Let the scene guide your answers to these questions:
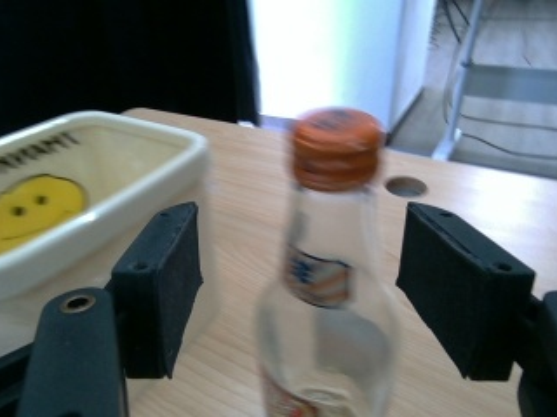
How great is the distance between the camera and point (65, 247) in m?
0.17

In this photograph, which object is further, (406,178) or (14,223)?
(406,178)

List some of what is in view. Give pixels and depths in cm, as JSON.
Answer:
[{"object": "bottle", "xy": [329, 268], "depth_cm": 12.3}]

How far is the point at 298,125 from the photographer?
0.375ft

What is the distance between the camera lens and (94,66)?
140.2 cm

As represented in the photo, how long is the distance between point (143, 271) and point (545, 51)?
3.50 meters

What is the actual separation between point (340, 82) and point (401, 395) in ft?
5.73

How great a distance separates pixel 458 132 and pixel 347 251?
1.99m

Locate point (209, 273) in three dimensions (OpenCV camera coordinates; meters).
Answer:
(-0.052, 0.049, 0.283)

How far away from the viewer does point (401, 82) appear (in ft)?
6.05

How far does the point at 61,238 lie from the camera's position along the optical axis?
6.61 inches

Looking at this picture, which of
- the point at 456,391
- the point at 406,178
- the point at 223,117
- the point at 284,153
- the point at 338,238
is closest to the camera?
the point at 338,238

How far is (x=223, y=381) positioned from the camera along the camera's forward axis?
0.26 m

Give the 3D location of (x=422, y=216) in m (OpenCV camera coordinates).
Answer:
(0.035, 0.002, 0.092)

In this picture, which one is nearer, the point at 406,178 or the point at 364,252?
the point at 364,252

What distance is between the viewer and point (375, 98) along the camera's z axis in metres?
1.79

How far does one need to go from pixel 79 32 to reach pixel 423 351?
4.941 ft

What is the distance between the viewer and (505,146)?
1.75 m
